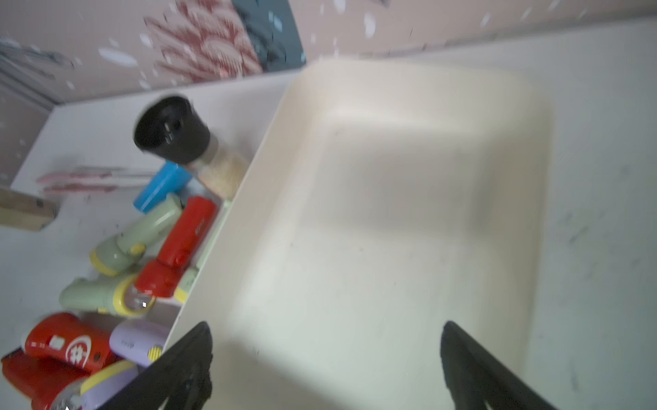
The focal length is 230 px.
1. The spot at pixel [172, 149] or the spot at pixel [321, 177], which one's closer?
The spot at pixel [172, 149]
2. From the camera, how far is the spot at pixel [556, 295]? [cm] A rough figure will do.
About 21 centimeters
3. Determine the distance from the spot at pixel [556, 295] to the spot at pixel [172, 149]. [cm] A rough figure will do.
About 38 centimeters
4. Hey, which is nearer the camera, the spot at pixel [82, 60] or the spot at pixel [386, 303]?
The spot at pixel [386, 303]
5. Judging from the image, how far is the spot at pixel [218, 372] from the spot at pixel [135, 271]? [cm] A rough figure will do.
About 18 centimeters
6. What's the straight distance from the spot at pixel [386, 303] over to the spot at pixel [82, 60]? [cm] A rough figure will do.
About 69 centimeters
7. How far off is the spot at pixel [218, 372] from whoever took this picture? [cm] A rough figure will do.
About 26 centimeters
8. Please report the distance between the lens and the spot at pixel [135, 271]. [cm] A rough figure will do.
About 32 centimeters
